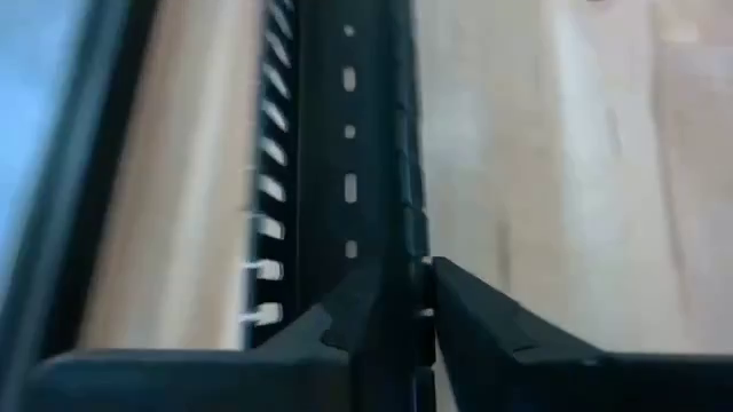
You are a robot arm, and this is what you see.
If I'm looking through this camera, how far away is the spot at pixel <152, 143>?
A) 5.0 inches
B) 9.8 inches
C) 13.8 inches
D) 7.0 inches
=> D) 7.0 inches
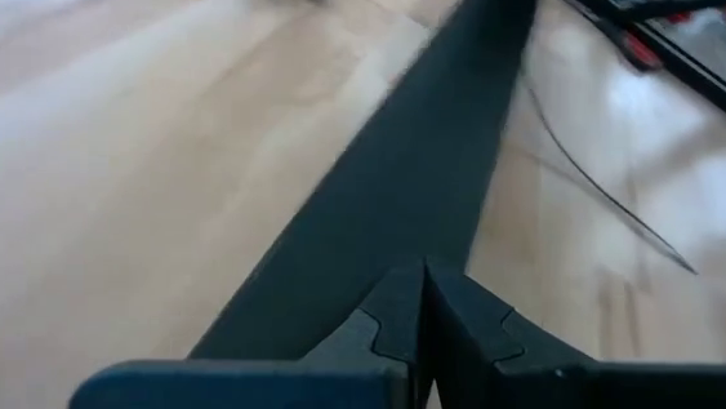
If I'm looking through this camera, how far away is the spot at pixel <80, 231>?
A) 9.6 inches
B) 16.9 inches
C) 29.8 inches
D) 5.4 inches
=> D) 5.4 inches
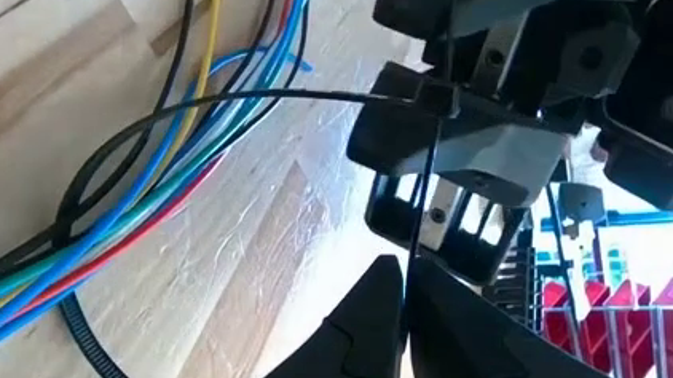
If I'm looking through this camera, how far away is the spot at pixel <101, 337>?
A) 3.4 inches
B) 5.0 inches
=> B) 5.0 inches
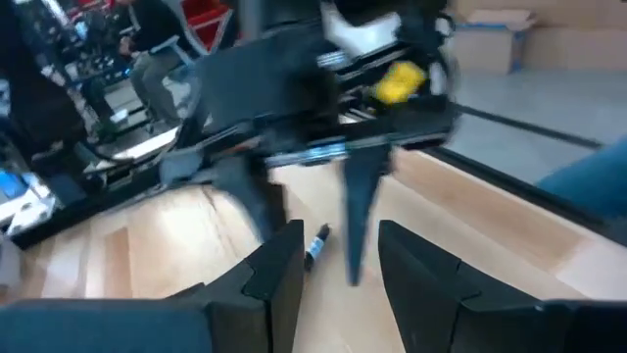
If I'm looking through this camera, how far away is the spot at pixel <444, 209>?
A) 10.9 inches
B) 7.5 inches
=> A) 10.9 inches
